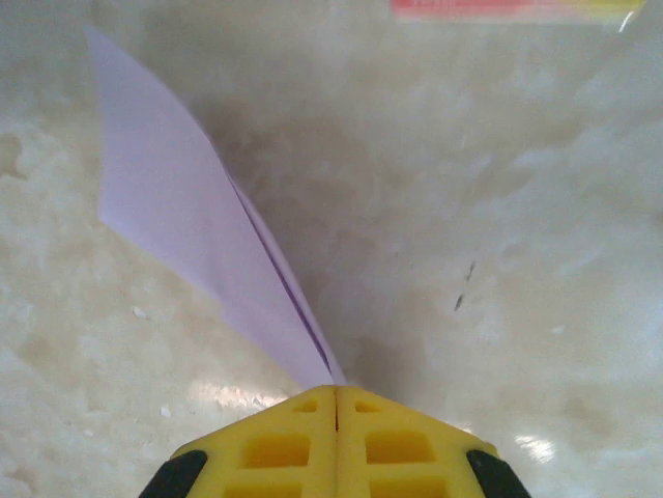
Say how far point column 517, row 68 is from point column 311, row 215.
[1] 82 centimetres
[2] 21 centimetres
[3] 11 centimetres
[4] 42 centimetres
Answer: 3
Depth to point column 75, row 79, please.
[1] 11 centimetres
[2] 22 centimetres
Answer: 2
How far into the scene is point column 267, row 127, counting from the camera?
[1] 19 centimetres
[2] 10 centimetres
Answer: 1
Could you check which is nearer to the camera, point column 506, row 347 or point column 34, row 105?
[1] point column 506, row 347
[2] point column 34, row 105
Answer: 1
Measure how far point column 34, row 105 and point column 544, row 81 are from each other.
[1] 26 centimetres
[2] 14 centimetres
Answer: 1
Work out how far point column 544, row 81 is from the camera's viewpoint.
[1] 29 centimetres
[2] 16 centimetres
[3] 9 centimetres
[4] 5 centimetres
Answer: 2
How far is point column 311, row 215 from me, looking through this camera?
[1] 19 centimetres
[2] 87 centimetres
[3] 41 centimetres
[4] 187 centimetres
Answer: 1
